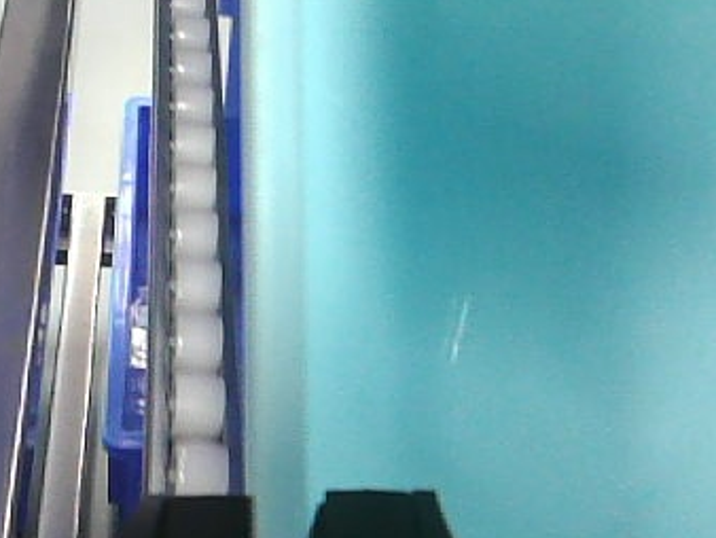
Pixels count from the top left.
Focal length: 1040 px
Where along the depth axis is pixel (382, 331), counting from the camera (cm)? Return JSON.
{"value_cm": 22.8}
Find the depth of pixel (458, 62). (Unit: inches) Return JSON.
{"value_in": 9.0}
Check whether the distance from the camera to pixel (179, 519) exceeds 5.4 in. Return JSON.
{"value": false}
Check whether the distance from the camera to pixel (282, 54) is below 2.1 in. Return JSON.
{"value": false}
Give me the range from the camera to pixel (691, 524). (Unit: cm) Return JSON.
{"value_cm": 22.7}
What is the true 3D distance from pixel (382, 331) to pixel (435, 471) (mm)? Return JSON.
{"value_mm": 31}
